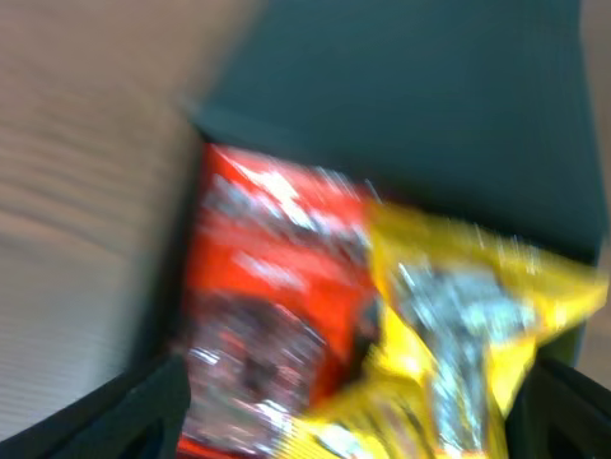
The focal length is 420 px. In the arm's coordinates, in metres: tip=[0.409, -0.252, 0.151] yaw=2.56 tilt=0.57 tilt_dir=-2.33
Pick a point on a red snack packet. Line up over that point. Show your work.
Red snack packet: at (280, 288)
Spot straight below the gripper: (325, 321)
Gap right in the picture ≈ -0.022 m
Gap up in the picture ≈ 0.015 m
Picture right, in the arm's axes = (cos(yaw), sin(yaw)) = (cos(2.56), sin(2.56)) = (-0.836, 0.549)
Picture up, in the arm's axes = (-sin(yaw), cos(yaw)) = (-0.549, -0.836)
Move = gap right * picture right + gap up * picture up = -0.022 * (-0.836, 0.549) + 0.015 * (-0.549, -0.836) = (0.010, -0.025) m
New position = tip + move = (0.409, -0.252) + (0.010, -0.025) = (0.419, -0.277) m
Length of the move = sqrt(0.010^2 + (-0.025)^2) = 0.027 m
Lined up to begin with (within 0.02 m)? 0.027 >= 0.02, so no
